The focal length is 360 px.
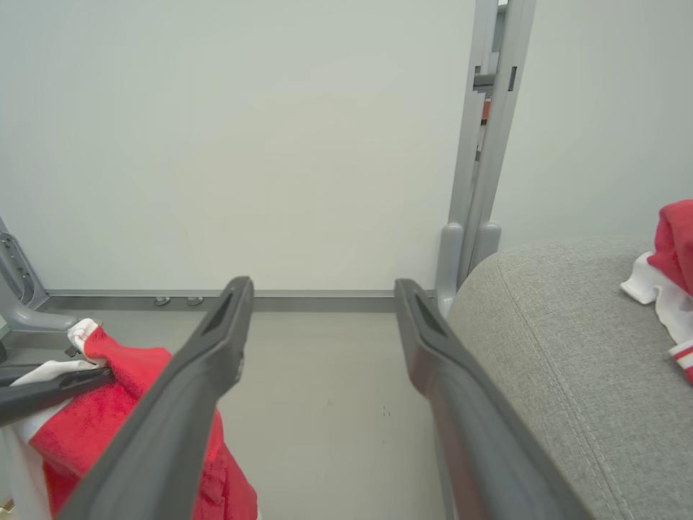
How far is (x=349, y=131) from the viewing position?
1.903 ft

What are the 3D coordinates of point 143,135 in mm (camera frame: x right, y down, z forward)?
(-351, -217, 578)

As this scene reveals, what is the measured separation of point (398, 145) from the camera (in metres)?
0.594

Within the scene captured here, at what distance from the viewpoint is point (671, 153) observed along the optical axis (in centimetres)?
59.1

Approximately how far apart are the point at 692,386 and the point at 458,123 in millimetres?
458

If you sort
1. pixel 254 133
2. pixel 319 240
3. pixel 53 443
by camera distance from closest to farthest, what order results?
pixel 53 443 < pixel 254 133 < pixel 319 240

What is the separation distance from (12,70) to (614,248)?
88.4cm

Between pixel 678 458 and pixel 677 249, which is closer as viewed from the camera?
pixel 678 458

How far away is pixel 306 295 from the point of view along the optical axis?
759 millimetres

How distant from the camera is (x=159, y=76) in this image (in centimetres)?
53.1

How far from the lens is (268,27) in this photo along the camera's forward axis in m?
0.502

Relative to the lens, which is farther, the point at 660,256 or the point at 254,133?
the point at 254,133

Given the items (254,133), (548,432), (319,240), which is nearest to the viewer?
(548,432)

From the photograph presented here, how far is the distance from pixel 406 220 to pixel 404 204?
3.3cm

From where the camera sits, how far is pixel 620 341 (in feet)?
0.877

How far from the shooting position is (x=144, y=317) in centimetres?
79.1

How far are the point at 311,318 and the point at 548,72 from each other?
60.2cm

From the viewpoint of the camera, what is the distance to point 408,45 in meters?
0.519

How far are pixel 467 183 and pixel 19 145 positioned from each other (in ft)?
2.668

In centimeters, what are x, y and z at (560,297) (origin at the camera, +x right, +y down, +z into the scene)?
(18.2, 3.2, 31.9)

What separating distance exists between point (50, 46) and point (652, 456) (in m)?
0.835

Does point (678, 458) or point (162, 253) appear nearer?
point (678, 458)

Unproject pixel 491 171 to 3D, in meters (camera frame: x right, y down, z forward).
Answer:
(0.241, -0.148, 0.617)
